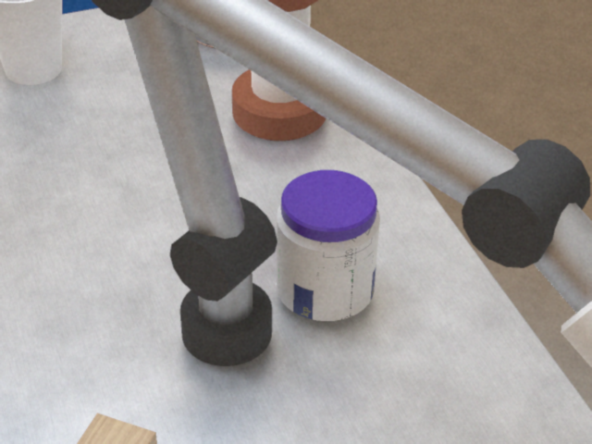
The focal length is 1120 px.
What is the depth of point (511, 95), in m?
2.618
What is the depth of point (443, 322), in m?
0.933
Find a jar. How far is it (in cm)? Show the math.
Position in the image: (326, 245)
Opposite edges: (328, 169), (328, 320)
Apparent span = 320 − 169 = 151 px
True span ≈ 12.4 cm
Depth = focal length × true span ÷ apparent span = 1120 × 12.4 ÷ 151 = 92.0 cm
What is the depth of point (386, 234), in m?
1.016
